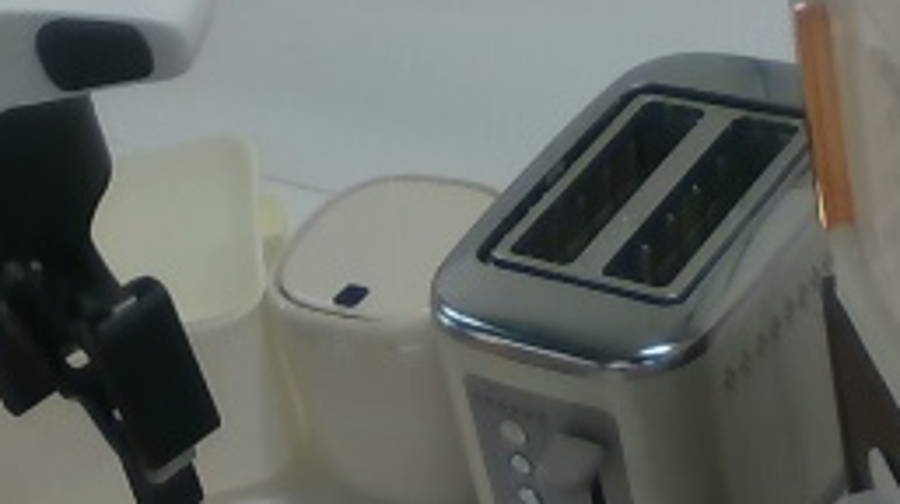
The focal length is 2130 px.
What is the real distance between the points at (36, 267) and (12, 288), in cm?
2.6
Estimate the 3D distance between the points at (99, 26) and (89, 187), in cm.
7.8
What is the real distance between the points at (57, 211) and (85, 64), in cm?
6.3
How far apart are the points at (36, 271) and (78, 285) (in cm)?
1.4
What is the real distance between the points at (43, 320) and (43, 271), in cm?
2.5
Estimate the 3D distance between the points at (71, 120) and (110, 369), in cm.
7.6
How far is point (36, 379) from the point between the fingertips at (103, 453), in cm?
4.5
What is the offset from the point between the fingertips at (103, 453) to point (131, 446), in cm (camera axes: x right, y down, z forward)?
1.7, -1.1, -7.0
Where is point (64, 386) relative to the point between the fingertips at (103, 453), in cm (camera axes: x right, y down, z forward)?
-0.4, -3.1, -7.2
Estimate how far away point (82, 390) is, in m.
0.676
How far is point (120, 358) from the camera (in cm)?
64.3
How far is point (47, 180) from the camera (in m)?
0.642
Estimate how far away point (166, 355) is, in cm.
65.2
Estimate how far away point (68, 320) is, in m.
0.662
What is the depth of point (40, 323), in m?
0.676
